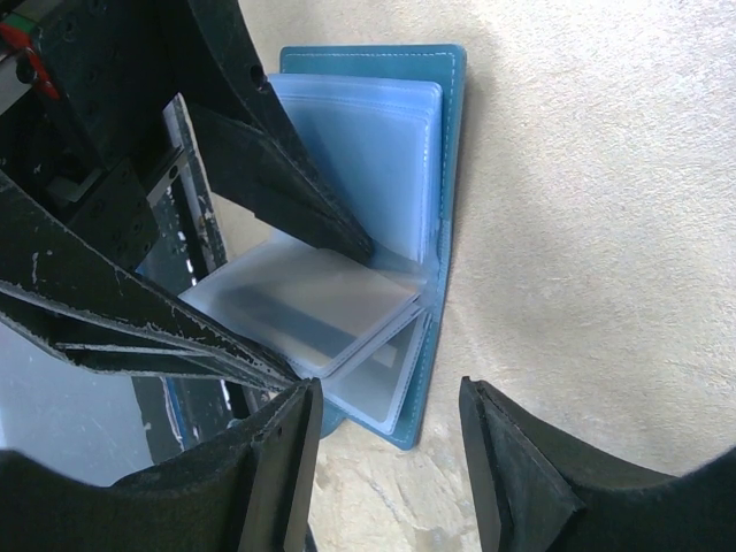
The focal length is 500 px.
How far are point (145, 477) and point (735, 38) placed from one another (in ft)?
0.55

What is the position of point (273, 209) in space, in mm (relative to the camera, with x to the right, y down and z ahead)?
(-38, -27, 207)

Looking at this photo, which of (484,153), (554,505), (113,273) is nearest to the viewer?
(554,505)

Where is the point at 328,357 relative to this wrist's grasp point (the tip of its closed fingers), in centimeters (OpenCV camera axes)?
(-2.0, -1.0, 2.8)

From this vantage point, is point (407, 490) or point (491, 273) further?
point (407, 490)

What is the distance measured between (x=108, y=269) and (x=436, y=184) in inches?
4.09

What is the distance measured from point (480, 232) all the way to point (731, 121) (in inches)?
3.24

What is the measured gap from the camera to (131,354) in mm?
178

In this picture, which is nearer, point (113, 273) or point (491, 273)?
point (113, 273)

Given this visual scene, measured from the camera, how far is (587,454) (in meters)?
0.08

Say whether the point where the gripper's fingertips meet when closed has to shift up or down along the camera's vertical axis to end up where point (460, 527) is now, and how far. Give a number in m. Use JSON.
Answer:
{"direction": "down", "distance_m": 0.064}

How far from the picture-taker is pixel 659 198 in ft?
0.46

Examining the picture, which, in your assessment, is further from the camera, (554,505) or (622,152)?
(622,152)

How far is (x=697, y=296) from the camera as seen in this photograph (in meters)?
0.14

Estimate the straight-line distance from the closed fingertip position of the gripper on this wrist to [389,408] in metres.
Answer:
0.06

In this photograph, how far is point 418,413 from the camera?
8.04 inches

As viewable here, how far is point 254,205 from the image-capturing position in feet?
0.69

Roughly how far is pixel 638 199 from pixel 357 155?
10.1 centimetres

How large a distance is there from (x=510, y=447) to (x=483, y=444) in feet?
0.07

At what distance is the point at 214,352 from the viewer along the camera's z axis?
16.0 centimetres

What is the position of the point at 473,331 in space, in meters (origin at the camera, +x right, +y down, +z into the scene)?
(0.040, 0.021, 0.187)

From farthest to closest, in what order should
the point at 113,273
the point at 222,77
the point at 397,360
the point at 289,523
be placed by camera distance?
the point at 397,360 > the point at 222,77 > the point at 113,273 > the point at 289,523

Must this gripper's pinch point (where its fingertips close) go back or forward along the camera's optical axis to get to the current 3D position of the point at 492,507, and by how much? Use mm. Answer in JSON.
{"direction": "back", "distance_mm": 47}

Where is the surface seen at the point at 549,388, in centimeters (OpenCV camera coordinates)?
(6.3, 3.9, 16.9)

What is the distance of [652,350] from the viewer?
145 mm

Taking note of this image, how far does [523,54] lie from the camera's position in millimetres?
165

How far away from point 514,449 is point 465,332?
10.6cm
